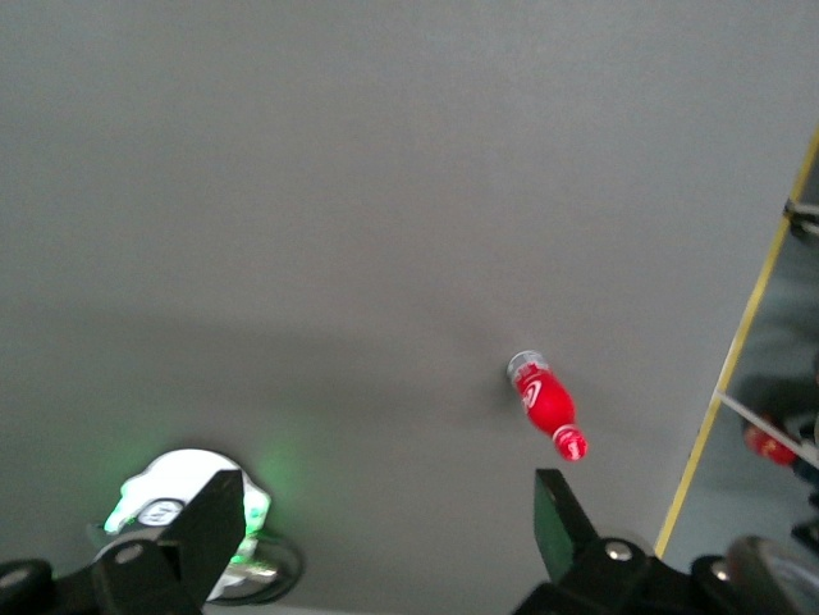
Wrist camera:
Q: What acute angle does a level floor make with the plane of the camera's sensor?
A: about 18°
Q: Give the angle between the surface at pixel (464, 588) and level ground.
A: about 0°
